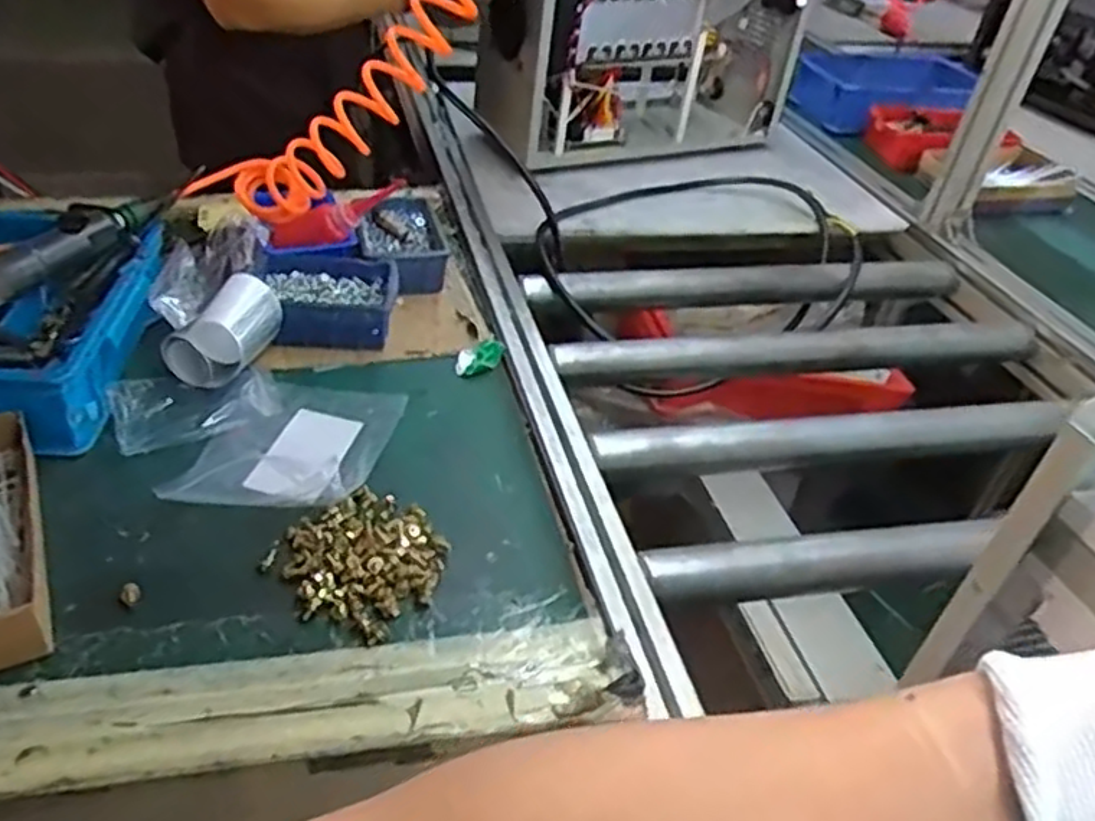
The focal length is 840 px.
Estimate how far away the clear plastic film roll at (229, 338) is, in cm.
75.9
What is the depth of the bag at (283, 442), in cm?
68.7
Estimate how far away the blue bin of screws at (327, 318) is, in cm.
82.9
